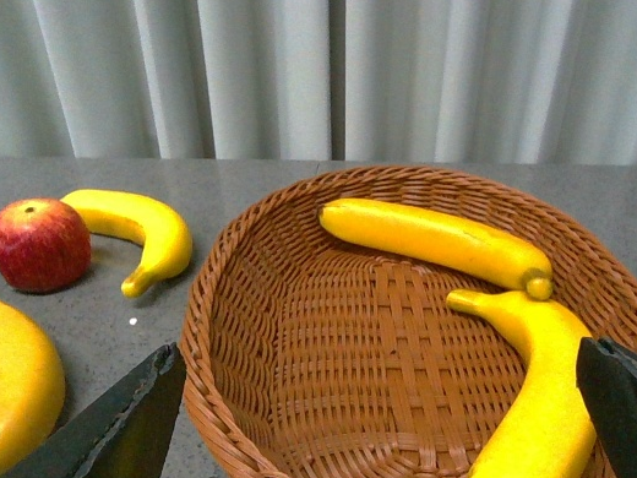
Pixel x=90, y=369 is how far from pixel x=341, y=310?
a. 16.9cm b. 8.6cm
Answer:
a
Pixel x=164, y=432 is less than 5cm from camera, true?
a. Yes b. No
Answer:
b
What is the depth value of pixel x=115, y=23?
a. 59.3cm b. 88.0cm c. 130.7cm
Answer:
a
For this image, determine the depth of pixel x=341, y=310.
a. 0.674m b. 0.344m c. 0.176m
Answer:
b
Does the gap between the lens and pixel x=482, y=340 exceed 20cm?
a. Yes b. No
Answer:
a
